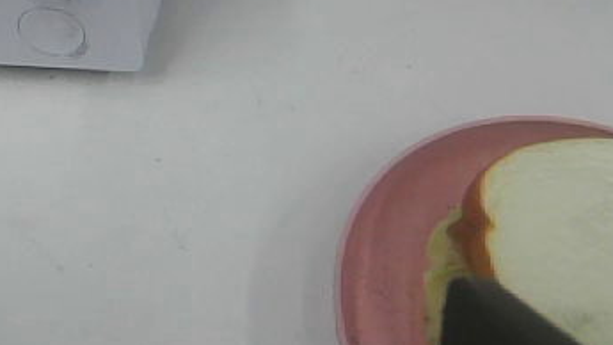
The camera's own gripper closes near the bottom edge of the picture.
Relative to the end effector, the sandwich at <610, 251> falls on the right.
